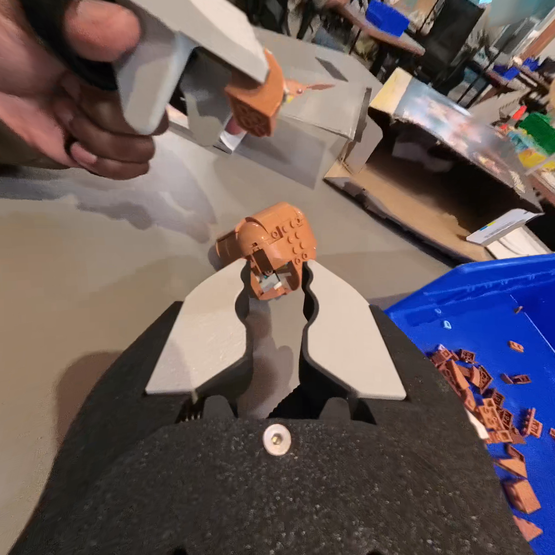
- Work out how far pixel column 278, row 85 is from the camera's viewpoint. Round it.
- roughly 10 centimeters
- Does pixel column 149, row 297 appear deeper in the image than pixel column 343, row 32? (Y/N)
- N
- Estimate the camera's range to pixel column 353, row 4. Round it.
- roughly 187 centimeters
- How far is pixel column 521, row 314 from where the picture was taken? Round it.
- roughly 30 centimeters
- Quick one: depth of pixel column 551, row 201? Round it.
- roughly 111 centimeters
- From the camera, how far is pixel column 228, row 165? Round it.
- roughly 27 centimeters
